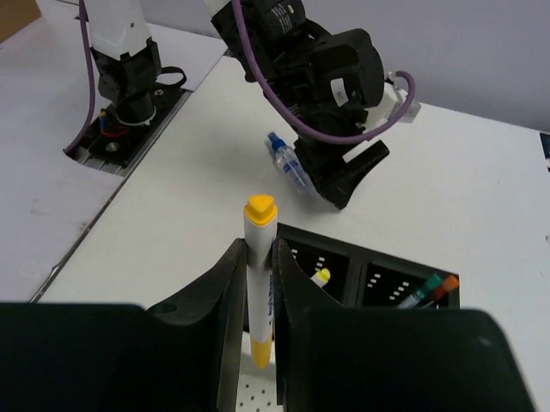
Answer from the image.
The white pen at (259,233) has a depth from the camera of 13.5 centimetres.
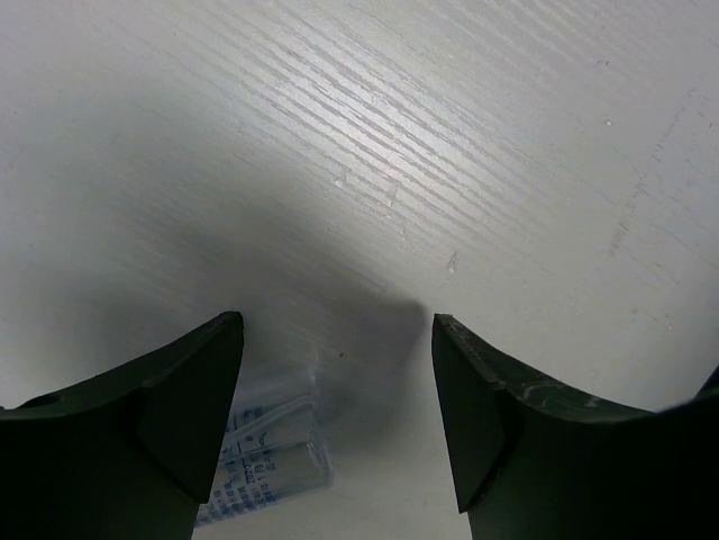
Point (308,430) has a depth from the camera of 16.3 centimetres.
